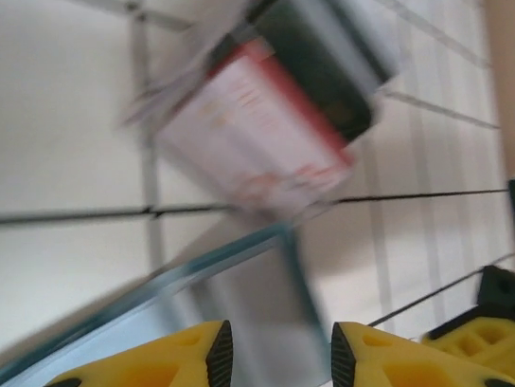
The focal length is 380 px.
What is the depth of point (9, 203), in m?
0.141
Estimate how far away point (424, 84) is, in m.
0.417
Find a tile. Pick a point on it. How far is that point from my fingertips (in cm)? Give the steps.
Where the fingertips would meet: at (282, 339), depth ~ 9.4 cm
Tile: at (54, 150), depth ~ 15.4 cm
Forward = object depth - fingertip depth = 15.4 - 9.4 = 6.0 cm
Right of the fingertips ~ -9.4 cm
Down from the fingertips ~ -5.6 cm
Total distance = sqrt(forward**2 + right**2 + down**2) = sqrt(6.0**2 + (-9.4)**2 + (-5.6)**2) = 12.5 cm
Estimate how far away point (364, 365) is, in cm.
6.8
